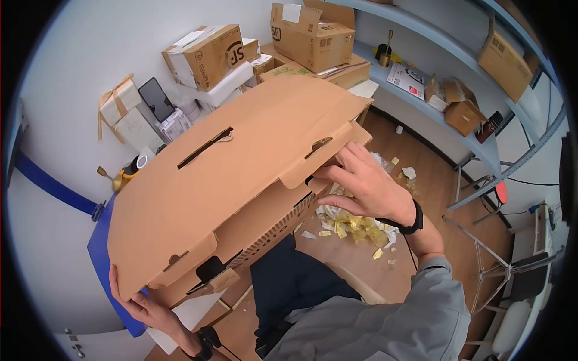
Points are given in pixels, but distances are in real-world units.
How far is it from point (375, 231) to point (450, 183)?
2.650 ft

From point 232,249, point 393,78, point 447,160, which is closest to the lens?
point 232,249

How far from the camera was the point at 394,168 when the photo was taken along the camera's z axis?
133.1 centimetres

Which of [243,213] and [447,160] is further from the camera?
[447,160]

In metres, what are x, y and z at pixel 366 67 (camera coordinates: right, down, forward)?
(0.333, -0.492, 0.655)

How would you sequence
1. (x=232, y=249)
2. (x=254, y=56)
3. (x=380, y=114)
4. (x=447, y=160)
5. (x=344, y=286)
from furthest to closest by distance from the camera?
(x=380, y=114)
(x=447, y=160)
(x=254, y=56)
(x=344, y=286)
(x=232, y=249)

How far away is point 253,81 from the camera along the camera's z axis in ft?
2.202

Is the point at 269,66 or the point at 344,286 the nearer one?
the point at 344,286

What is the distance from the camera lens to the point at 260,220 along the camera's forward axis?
0.878ft

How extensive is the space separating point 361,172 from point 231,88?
1.695 feet

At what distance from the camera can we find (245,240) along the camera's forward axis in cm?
25.7

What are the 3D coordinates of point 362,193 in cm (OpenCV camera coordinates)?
(9.9, 2.0, 24.5)

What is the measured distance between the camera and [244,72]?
1.794 ft

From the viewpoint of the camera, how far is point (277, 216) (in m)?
0.274

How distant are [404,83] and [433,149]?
78.4 centimetres

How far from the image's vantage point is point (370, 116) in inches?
60.65

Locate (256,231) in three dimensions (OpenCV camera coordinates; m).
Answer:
(-0.051, 0.077, 0.263)

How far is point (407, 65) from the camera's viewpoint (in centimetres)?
91.1

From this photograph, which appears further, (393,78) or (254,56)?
(393,78)

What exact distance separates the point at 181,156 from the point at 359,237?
1.060 m

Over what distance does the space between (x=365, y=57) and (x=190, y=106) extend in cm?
109.9

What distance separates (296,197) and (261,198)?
5.4 centimetres

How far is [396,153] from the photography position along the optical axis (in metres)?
1.424
